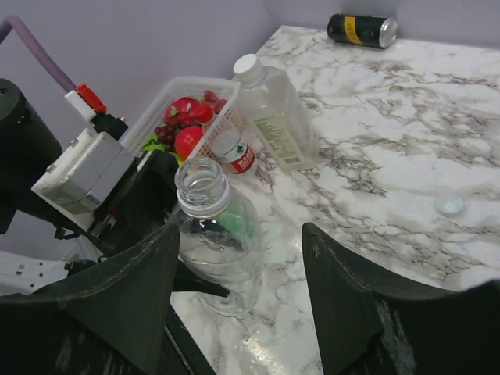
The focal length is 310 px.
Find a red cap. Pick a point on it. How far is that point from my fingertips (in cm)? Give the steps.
Where the fingertips would meet: pixel (239, 229), depth ≈ 14.9 cm
Red cap: pixel (204, 113), depth ≈ 51.6 cm
Ahead = object depth - fingertip depth = 51.6 - 14.9 = 36.7 cm
Right of the fingertips ≈ -7.4 cm
Down from the fingertips ≈ -14.7 cm
Straight-line distance = √(ahead² + right² + down²) = √(36.7² + (-7.4)² + (-14.7)²) = 40.2 cm
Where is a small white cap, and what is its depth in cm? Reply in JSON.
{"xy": [448, 203], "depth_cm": 42.6}
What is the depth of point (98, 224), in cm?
21.2
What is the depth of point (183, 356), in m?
0.503
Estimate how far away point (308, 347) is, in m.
0.421
